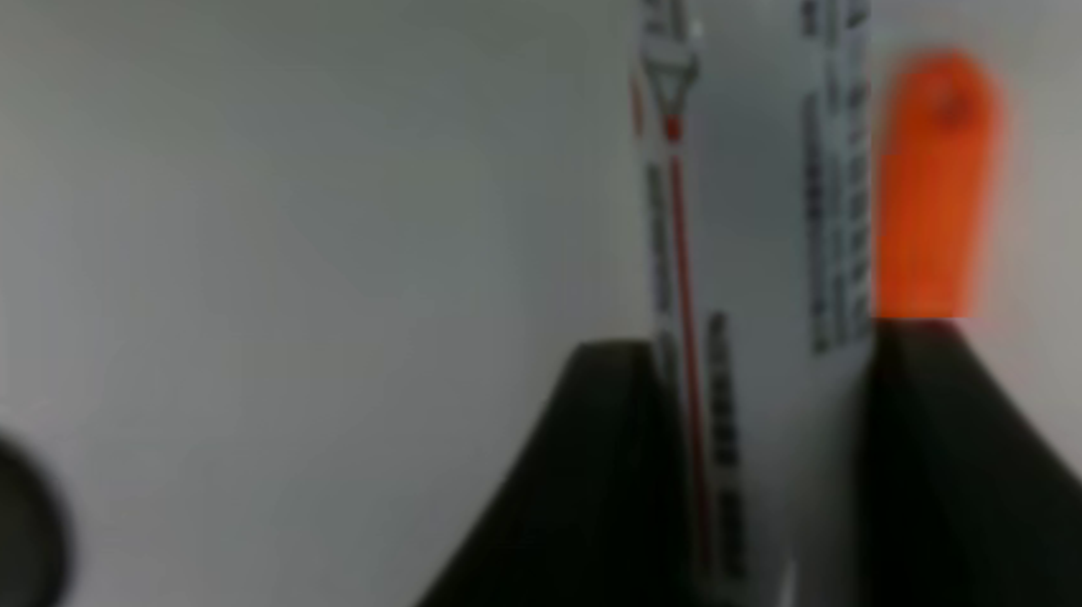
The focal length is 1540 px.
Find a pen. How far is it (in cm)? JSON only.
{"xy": [740, 143], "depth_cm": 9.6}
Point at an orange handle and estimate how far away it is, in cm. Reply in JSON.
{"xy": [938, 186], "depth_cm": 19.7}
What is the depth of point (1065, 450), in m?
0.20
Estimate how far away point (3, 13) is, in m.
0.23
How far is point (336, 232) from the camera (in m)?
0.22
